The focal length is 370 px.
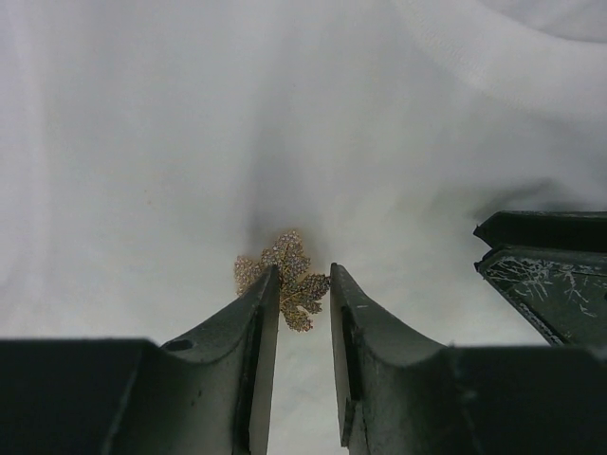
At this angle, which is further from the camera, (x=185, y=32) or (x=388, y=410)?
(x=185, y=32)

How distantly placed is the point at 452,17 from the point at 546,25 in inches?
1.57

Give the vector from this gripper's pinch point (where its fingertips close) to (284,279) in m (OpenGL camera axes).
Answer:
(-0.008, -0.002, -0.003)

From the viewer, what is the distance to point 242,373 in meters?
0.07

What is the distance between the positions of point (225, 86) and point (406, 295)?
11.4cm

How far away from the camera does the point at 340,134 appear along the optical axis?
5.80 inches

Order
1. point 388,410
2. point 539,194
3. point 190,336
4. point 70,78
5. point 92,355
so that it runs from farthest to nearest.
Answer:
1. point 539,194
2. point 70,78
3. point 190,336
4. point 388,410
5. point 92,355

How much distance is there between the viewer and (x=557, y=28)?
149 mm

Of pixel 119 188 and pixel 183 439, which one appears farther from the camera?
pixel 119 188

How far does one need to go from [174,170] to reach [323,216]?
0.201 feet

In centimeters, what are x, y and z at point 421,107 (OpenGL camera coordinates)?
(4.5, 4.9, -14.9)

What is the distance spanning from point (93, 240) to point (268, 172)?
0.240 feet

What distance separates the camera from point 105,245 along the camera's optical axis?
0.14 meters

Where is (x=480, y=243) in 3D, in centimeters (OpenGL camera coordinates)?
(7.6, -0.6, -16.3)

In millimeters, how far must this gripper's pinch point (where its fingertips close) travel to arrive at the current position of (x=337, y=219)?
27

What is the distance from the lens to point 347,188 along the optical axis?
0.498 feet

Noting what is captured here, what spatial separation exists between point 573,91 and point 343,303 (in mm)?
136

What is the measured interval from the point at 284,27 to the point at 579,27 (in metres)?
0.12

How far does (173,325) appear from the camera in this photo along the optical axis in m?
0.15

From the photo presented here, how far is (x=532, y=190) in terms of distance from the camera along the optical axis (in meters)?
0.16

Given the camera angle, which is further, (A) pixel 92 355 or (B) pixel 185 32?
(B) pixel 185 32

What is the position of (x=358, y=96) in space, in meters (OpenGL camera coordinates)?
(0.020, 0.052, -0.145)

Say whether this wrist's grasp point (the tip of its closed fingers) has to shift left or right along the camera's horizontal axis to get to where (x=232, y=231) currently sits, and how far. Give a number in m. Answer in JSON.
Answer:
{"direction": "left", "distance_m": 0.029}

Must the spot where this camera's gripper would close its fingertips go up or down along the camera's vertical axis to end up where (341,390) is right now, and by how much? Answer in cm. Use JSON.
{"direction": "down", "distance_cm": 3.1}

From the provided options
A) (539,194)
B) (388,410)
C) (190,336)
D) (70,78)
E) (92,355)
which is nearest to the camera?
(92,355)

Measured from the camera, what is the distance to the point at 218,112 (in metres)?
0.14

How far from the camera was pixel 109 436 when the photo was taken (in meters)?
0.03
